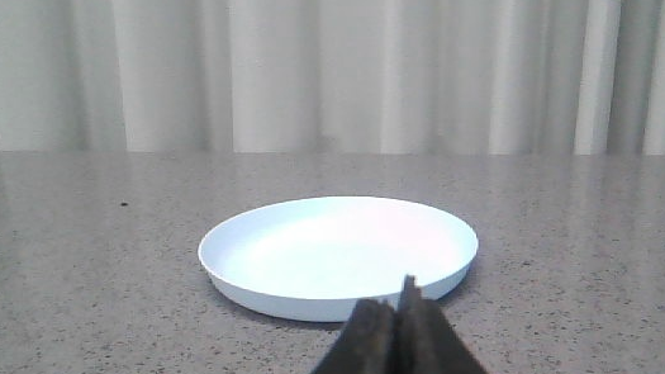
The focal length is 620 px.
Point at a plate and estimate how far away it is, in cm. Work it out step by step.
Position in the image: (298, 260)
Edges: (200, 259), (471, 259)
Size in the image = 471 - 200 = 271 px
Physical size ≈ 17.2 cm
Distance from the camera = focal length · physical size / size in the image = 620 · 17.2 / 271 = 39.4 cm
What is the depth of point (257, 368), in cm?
30.5
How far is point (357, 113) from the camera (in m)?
0.744
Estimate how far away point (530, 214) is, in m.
0.534
